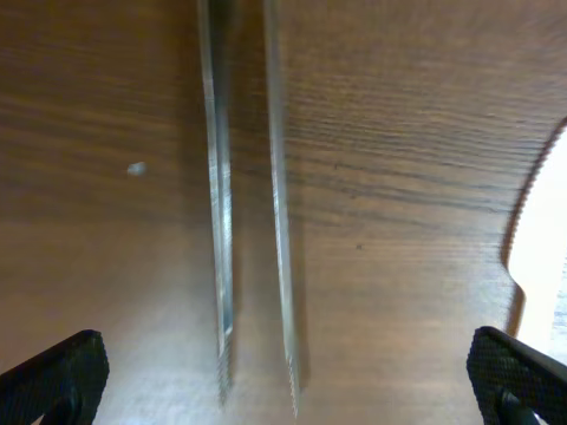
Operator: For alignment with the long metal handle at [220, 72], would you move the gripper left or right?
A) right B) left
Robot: B
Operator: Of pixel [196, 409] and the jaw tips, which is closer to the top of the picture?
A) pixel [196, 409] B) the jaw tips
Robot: B
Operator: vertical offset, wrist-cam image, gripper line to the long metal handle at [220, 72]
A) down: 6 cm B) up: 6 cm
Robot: B
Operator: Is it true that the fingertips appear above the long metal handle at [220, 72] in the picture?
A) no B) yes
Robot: A
